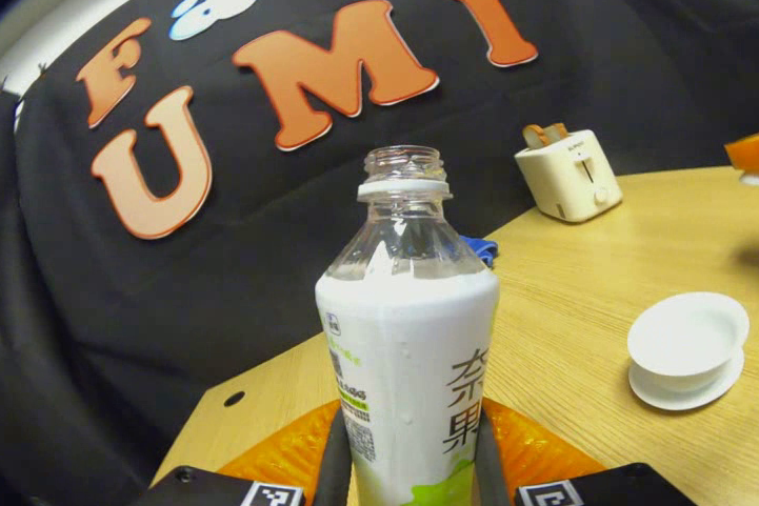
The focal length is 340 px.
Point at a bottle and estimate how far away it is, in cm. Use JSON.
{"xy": [405, 289], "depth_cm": 8.7}
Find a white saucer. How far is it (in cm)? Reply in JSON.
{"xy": [673, 400], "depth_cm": 16.0}
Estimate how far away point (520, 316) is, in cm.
41.7
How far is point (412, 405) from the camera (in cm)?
9.2
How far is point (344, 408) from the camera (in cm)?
10.6
